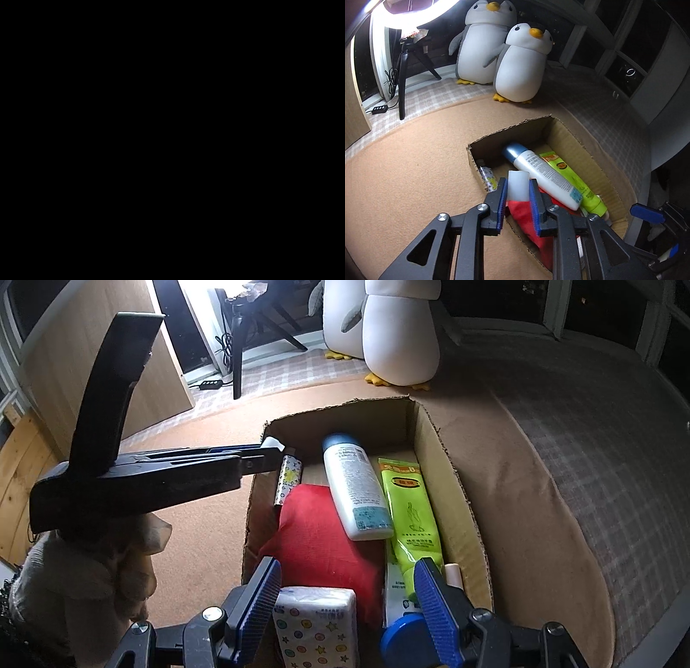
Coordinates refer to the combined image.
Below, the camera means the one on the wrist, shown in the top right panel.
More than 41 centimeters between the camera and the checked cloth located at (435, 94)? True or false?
false
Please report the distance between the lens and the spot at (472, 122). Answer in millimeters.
~267 millimeters
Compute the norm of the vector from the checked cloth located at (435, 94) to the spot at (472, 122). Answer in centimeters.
~16.4 centimeters
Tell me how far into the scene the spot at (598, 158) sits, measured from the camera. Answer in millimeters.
~305 millimeters
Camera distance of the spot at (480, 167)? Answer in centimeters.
~19.0 centimeters
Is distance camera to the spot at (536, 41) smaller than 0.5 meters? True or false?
true
